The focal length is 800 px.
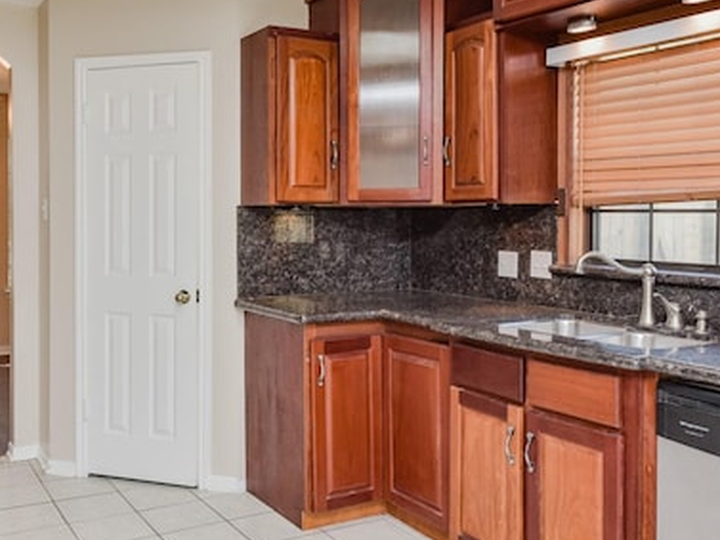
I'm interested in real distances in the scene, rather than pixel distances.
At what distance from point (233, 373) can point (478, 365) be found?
1343mm

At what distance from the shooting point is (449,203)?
11.1 feet

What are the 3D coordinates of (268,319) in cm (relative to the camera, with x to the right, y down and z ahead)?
(-40, 22, 350)

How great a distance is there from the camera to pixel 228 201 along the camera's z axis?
368cm

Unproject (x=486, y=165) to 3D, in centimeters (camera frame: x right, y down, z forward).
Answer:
(49, -42, 322)

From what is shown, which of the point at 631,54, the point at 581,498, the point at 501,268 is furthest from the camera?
the point at 501,268

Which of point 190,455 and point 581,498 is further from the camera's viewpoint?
point 190,455

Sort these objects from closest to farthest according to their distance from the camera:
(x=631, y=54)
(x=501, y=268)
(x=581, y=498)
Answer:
(x=581, y=498), (x=631, y=54), (x=501, y=268)

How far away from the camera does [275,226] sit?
377 centimetres

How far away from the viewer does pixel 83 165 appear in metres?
3.75

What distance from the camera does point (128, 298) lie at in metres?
3.78

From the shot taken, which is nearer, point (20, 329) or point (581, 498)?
point (581, 498)

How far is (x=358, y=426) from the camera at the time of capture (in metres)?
3.36

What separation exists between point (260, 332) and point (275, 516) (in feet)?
2.55

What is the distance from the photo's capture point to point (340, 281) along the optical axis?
395 cm

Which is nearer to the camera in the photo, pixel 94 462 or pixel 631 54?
pixel 631 54

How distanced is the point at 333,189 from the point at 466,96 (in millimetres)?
714

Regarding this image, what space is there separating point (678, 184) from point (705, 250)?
0.25 meters

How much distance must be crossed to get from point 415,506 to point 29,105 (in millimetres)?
2724

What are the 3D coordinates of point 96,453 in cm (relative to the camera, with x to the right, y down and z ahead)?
(-128, 89, 384)

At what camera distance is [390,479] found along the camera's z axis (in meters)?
3.37

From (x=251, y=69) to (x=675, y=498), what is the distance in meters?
2.40

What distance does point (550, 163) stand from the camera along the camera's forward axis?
131 inches
